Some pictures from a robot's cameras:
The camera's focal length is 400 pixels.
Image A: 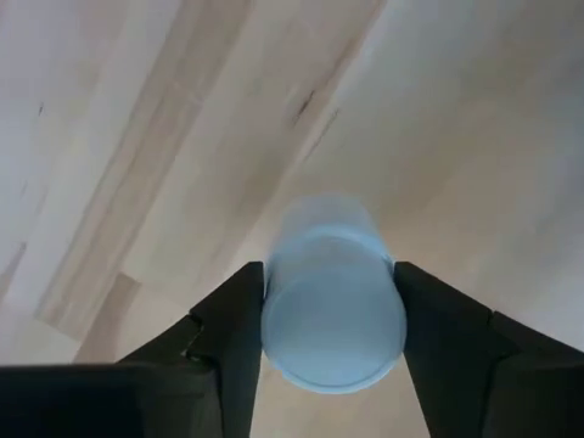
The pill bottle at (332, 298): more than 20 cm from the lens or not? No
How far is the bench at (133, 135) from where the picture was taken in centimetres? Looks like 17.5 cm.
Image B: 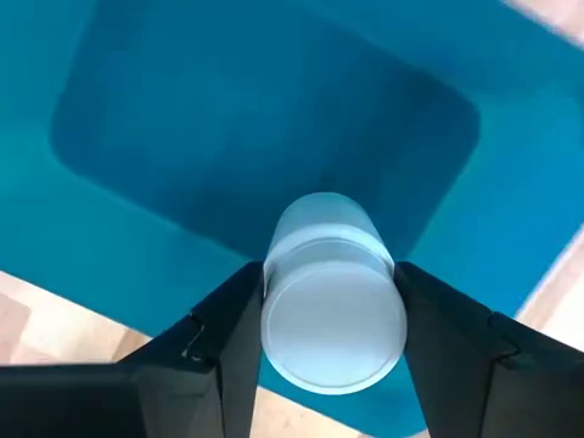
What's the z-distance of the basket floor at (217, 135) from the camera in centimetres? Roughly 16.8 cm from the viewpoint.
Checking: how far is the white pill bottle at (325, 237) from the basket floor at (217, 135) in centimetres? Straight line: 8.5 cm.
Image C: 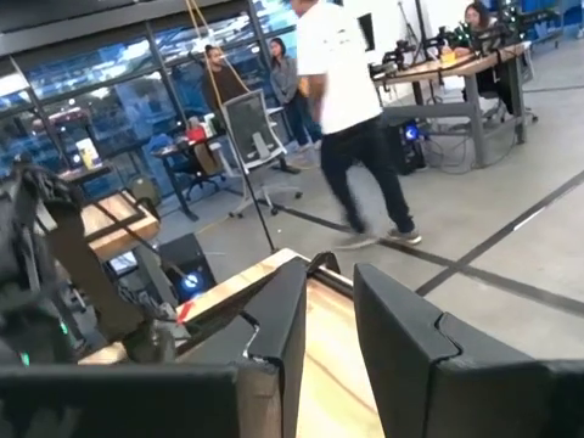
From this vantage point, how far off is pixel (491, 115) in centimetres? I'd say 340.0 cm.
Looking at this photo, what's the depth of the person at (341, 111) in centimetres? Its depth is about 228.2 cm.
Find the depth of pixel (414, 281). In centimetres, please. Looks like 221.4 cm.
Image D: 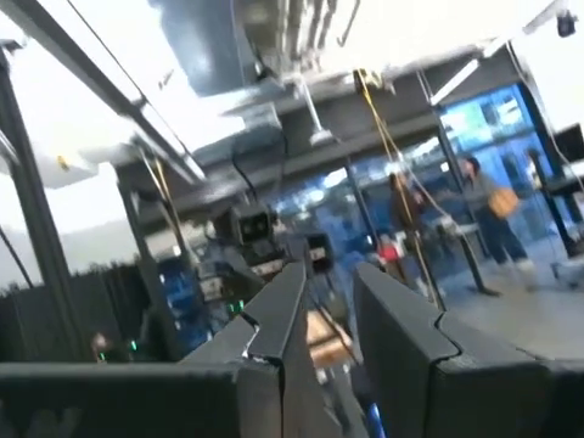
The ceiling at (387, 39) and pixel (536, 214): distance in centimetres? Close to 278.9 cm.
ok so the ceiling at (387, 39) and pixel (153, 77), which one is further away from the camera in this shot Looks like the ceiling at (387, 39).
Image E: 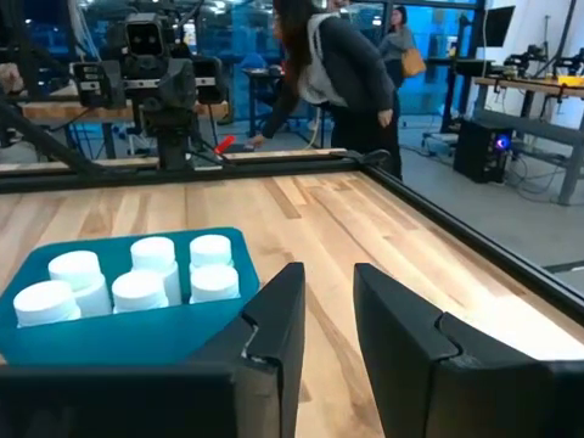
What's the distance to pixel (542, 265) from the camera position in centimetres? I'd estimate 218.2 cm.
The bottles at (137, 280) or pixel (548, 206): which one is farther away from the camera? Pixel (548, 206), by depth.
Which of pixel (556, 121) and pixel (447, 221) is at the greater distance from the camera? That's pixel (556, 121).
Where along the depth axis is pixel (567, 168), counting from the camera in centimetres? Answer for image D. Roughly 394.9 cm from the viewpoint.
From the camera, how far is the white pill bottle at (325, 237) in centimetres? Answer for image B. I'd estimate 10.6 cm.
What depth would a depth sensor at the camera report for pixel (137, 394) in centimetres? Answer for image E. I'd estimate 3.5 cm.
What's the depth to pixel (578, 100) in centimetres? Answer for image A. Roughly 15.4 cm from the viewpoint.
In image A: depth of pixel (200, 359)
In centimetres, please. Looks like 6.0 cm.
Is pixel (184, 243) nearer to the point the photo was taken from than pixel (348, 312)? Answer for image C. No
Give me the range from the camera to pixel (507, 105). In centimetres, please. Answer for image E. The depth is 376.6 cm.
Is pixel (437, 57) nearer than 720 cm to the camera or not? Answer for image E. Yes
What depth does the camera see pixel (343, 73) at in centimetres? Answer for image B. I'd say 16.0 cm.
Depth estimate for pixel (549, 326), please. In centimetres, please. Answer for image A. 18.0 cm.
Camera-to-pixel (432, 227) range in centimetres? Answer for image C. Roughly 267.5 cm.
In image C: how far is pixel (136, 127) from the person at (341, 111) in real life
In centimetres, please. Around 312.5 cm.
